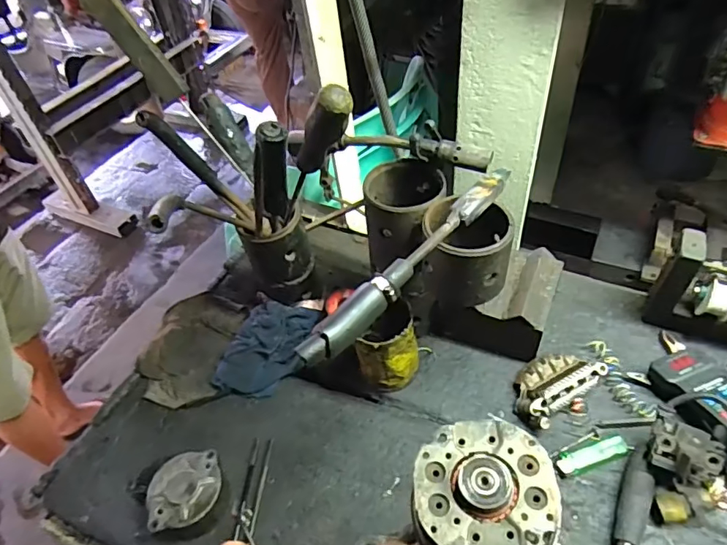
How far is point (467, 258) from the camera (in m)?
0.490
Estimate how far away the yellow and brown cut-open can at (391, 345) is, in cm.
62.1
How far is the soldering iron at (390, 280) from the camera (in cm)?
46.8
